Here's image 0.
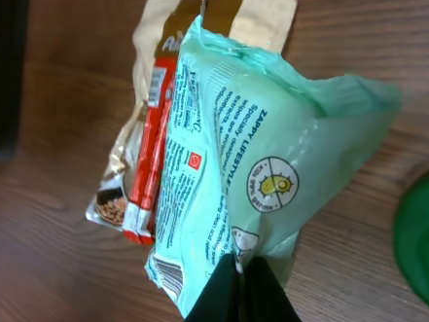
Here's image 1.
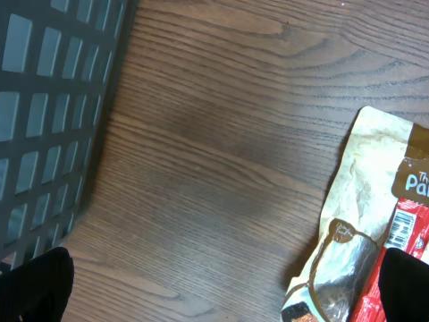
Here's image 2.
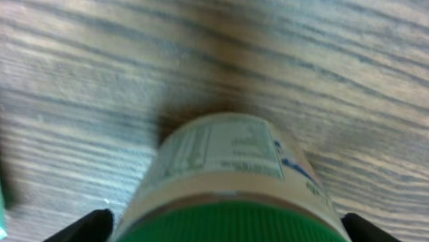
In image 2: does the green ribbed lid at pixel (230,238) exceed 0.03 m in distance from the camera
Yes.

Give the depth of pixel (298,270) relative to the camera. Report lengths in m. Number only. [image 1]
0.281

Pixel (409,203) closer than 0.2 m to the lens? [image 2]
Yes.

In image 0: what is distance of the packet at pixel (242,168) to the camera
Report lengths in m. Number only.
0.080

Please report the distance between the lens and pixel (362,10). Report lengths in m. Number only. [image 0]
0.203

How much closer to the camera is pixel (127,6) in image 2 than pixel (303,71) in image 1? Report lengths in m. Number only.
0.145

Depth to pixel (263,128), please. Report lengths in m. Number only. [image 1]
0.264

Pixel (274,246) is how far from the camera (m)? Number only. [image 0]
0.085

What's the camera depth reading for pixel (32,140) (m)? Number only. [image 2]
0.124

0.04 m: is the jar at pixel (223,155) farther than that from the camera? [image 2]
Yes.

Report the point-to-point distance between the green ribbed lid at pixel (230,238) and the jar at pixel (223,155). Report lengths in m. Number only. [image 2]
0.027

